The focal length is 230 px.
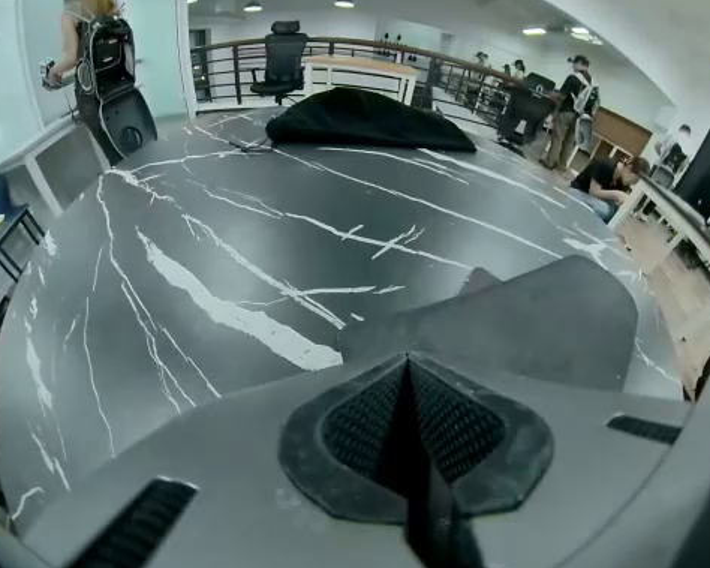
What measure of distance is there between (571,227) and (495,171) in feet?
0.464

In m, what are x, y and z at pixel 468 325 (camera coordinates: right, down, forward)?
(0.068, 0.028, 0.129)

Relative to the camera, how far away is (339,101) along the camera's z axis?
0.336m

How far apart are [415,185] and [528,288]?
0.159m

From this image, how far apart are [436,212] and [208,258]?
0.198 meters

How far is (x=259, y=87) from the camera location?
1.857 m

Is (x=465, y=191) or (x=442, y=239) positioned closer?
(x=442, y=239)

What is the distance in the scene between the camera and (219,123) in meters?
0.340

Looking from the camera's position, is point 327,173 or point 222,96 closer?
point 327,173

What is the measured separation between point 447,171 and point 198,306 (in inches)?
11.71

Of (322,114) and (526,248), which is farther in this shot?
(322,114)

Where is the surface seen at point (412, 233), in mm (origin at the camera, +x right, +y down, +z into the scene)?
(47, -42, 180)

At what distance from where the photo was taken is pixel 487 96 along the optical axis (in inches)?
95.95

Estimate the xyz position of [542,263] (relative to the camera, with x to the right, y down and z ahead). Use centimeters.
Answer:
(17.0, -1.4, 16.2)

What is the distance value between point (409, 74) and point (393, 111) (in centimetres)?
179.0

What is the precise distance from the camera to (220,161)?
247 mm

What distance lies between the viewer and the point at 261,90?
6.141 ft

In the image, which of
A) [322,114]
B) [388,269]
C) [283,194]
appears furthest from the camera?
[322,114]

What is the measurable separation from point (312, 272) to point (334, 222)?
0.174 ft

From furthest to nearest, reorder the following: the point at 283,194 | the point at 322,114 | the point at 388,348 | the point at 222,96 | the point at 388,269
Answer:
the point at 222,96, the point at 322,114, the point at 283,194, the point at 388,269, the point at 388,348

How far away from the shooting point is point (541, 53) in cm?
181.0

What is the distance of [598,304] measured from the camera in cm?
13.0

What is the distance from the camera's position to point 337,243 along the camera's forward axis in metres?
0.170
